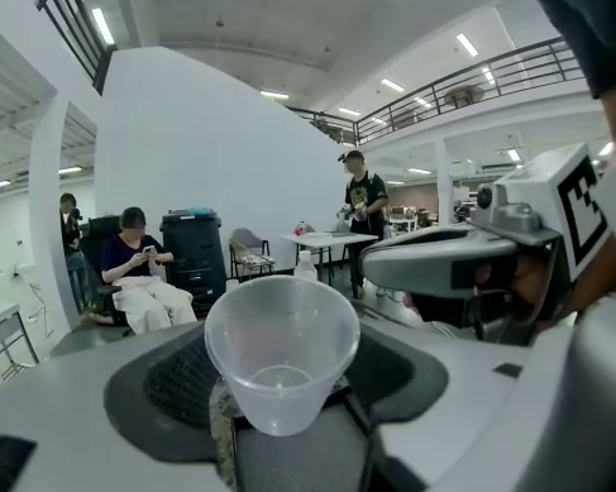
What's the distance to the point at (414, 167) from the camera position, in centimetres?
Roughly 587.9 cm.
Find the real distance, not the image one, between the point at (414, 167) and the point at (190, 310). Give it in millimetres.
Roughly 7173 mm.
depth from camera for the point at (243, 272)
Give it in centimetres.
Roughly 246.5 cm.
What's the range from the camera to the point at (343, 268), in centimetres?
Roughly 334.3 cm.
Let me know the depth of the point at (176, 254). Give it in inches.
Roughly 58.7 in.
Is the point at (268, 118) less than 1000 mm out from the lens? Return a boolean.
False
